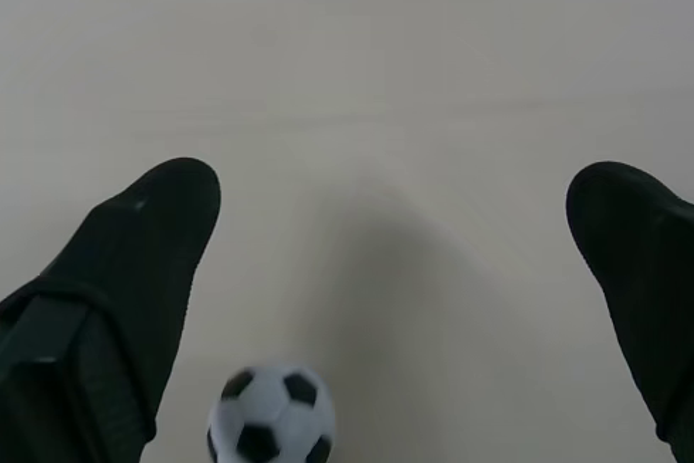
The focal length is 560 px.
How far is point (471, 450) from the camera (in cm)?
9.3
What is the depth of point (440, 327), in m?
0.115
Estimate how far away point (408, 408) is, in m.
0.102
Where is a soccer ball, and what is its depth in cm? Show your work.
Pixel: (270, 432)
Endpoints: (207, 433), (334, 433)
Span in pixels = 334 − 207 = 127 px
Physical span ≈ 2.2 cm
Depth = focal length × physical span ÷ span in pixels = 560 × 2.2 ÷ 127 = 9.7 cm
